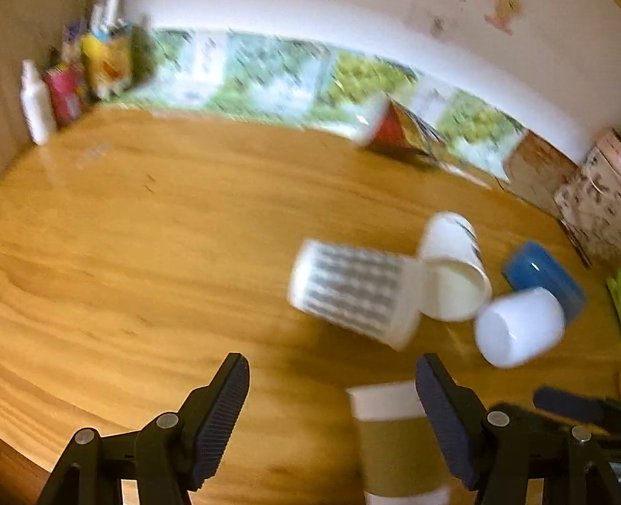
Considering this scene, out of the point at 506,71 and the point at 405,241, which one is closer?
the point at 405,241

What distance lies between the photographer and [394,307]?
18.8 centimetres

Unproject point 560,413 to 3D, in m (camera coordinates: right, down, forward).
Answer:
(0.176, 0.110, 0.140)

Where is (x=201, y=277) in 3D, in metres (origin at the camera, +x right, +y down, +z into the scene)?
(-0.088, 0.019, 0.237)

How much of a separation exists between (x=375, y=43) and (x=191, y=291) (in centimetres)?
40.8

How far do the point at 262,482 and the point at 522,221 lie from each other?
486 millimetres

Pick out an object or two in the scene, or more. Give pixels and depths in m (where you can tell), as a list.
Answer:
- white cup [519,325]: 0.211 m
- blue cup [544,275]: 0.257 m
- checked cup [354,290]: 0.194 m
- brown-banded paper cup [399,450]
- leaf-print cup [454,270]: 0.219 m
- patterned bag [604,210]

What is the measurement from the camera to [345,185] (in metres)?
0.339

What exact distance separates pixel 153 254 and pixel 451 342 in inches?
10.73

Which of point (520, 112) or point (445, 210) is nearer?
point (445, 210)

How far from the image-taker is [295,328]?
228mm

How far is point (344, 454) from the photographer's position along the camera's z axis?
17.7 centimetres

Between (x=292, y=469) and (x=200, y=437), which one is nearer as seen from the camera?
(x=200, y=437)

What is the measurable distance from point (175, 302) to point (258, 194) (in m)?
0.137

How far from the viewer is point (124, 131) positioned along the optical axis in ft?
1.091

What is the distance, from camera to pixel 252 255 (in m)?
0.258

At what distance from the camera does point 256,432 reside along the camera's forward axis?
176 millimetres

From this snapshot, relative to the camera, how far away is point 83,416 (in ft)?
0.492
